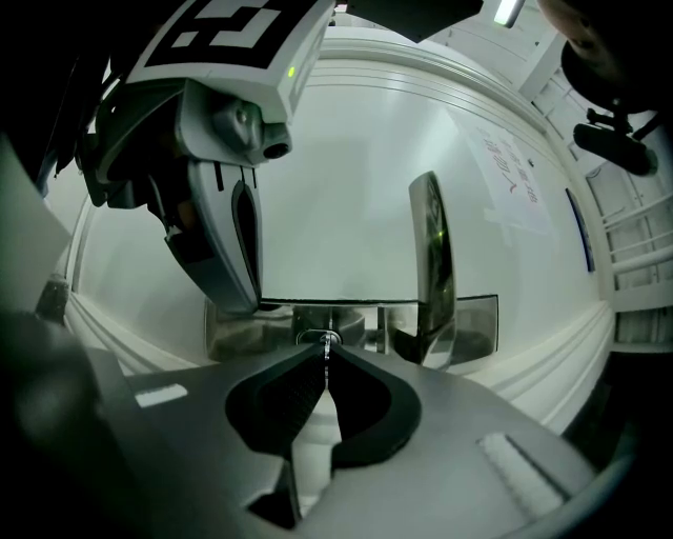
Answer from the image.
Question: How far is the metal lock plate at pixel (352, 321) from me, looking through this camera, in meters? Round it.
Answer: ~0.13m.

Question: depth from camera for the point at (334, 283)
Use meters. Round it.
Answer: ~0.15m.

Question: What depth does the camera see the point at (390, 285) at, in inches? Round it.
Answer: ~6in.

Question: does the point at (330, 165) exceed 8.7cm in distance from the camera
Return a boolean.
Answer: True

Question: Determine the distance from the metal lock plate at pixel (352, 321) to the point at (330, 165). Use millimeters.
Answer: ~176mm.

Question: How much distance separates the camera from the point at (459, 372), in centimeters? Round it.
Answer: ~12cm.

